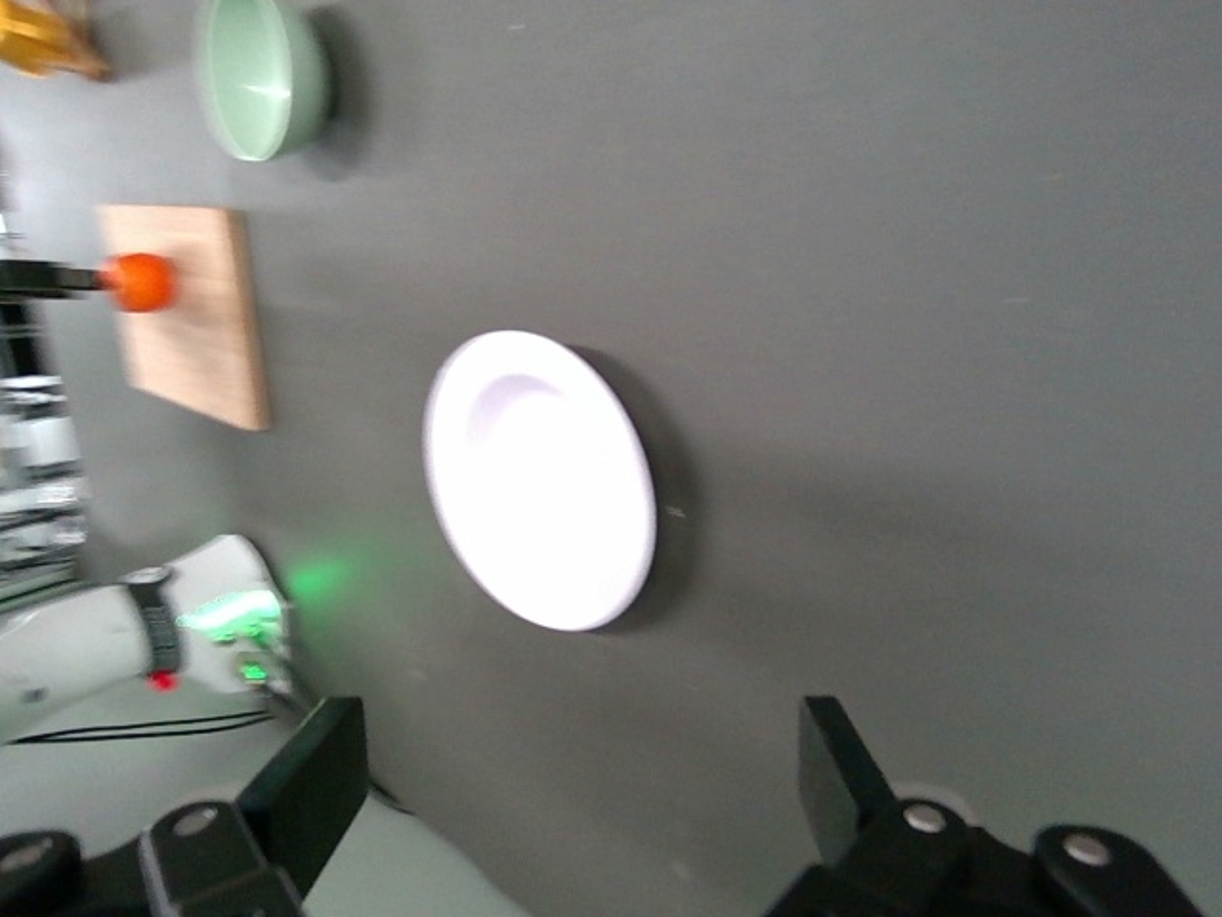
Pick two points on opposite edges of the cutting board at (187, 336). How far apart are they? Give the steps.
Physical size ≈ 23.7 cm
Edge pixels: (169, 207), (198, 411)
Size in the image = √((198 - 169)² + (411 - 207)²) = 206 px
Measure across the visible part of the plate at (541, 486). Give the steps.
Physical size ≈ 21.7 cm
Edge pixels: (489, 332), (588, 629)
Size in the image = √((588 - 489)² + (629 - 332)²) = 313 px
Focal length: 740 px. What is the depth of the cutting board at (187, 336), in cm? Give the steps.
Distance from the camera = focal length × physical size / size in the image = 740 × 23.7 / 206 = 85.1 cm
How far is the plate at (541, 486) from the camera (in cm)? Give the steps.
Distance from the camera = focal length × physical size / size in the image = 740 × 21.7 / 313 = 51.3 cm
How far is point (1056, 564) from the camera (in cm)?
34.7
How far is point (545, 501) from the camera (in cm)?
54.9
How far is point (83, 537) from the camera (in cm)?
141.0
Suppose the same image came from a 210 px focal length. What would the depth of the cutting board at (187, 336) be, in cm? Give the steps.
Distance from the camera = focal length × physical size / size in the image = 210 × 23.7 / 206 = 24.2 cm
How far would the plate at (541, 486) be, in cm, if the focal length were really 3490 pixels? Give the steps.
Distance from the camera = focal length × physical size / size in the image = 3490 × 21.7 / 313 = 242.0 cm
